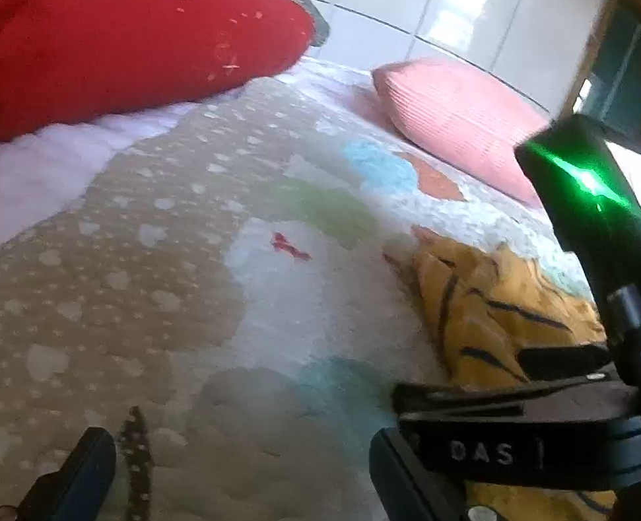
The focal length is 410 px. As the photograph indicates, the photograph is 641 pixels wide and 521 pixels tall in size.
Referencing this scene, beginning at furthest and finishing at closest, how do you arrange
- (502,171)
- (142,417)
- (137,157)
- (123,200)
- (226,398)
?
1. (502,171)
2. (137,157)
3. (123,200)
4. (226,398)
5. (142,417)

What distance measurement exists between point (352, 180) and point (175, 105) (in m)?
0.19

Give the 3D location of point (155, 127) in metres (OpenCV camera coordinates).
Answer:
(-0.133, -0.117, 0.313)

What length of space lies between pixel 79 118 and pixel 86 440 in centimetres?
28.9

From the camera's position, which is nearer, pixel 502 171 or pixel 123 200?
pixel 123 200

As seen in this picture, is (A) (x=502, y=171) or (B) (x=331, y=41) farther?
(B) (x=331, y=41)

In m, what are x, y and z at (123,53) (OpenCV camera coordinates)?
(-0.142, -0.168, 0.262)

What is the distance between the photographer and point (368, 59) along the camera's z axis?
1919 mm

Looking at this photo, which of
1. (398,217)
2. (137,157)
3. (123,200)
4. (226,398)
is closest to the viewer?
(226,398)

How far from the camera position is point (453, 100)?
0.52m

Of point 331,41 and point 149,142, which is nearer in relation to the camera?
point 149,142

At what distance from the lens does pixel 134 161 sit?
24.9cm

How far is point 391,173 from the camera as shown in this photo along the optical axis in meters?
0.41

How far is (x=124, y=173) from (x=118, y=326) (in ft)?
0.42

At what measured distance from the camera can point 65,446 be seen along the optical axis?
0.324 feet

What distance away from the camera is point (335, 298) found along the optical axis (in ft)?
0.71

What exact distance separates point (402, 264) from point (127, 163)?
0.20 metres

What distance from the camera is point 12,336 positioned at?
120 mm

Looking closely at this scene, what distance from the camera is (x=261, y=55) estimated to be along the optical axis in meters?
0.48

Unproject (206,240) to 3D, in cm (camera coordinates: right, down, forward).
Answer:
(-6.0, -1.2, 21.2)

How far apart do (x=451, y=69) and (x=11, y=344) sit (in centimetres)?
64.0

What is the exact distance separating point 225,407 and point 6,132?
265mm

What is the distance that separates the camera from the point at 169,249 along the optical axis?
19.5cm
